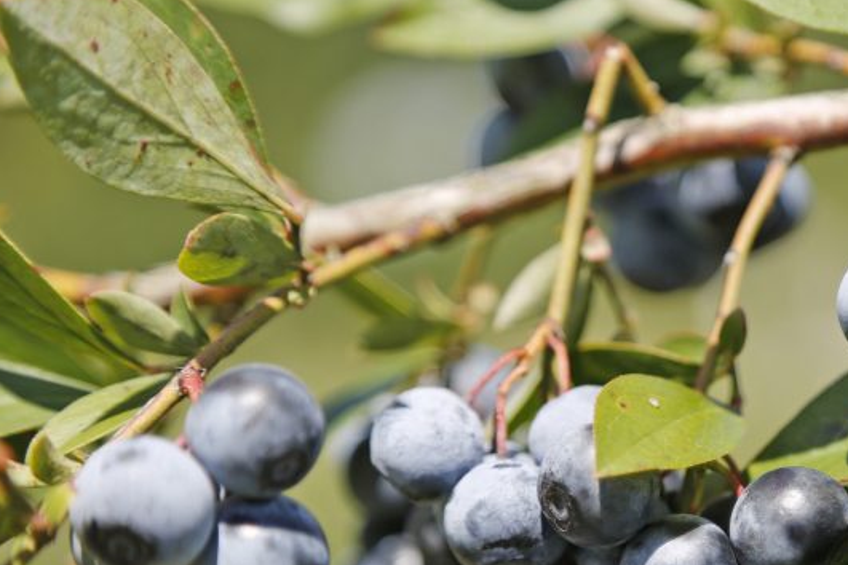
Query: Tell me the distance from the viewpoint to the ripe blue berry located at (x=142, y=506). Answer in cm.
Result: About 22.7 cm.
